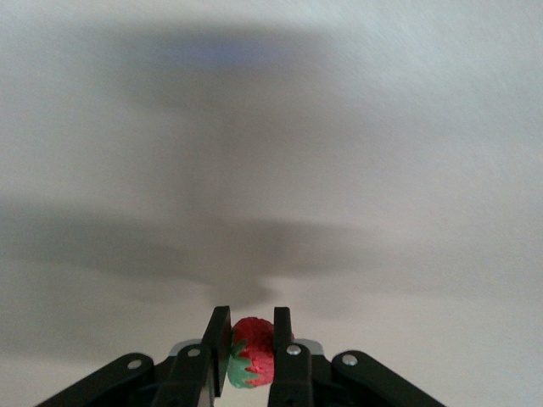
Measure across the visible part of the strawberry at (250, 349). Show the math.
Real size ≈ 3.1 cm
Edges: (250, 317), (250, 387)
Size in the image = 387 − 317 = 70 px
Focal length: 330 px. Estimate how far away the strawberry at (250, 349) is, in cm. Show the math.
Distance = focal length × real size / size in the image = 330 × 3.1 / 70 = 14.6 cm
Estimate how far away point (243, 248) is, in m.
0.193
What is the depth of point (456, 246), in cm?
18.7
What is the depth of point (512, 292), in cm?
19.9
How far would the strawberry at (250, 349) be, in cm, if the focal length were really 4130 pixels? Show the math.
Distance = focal length × real size / size in the image = 4130 × 3.1 / 70 = 182.9 cm
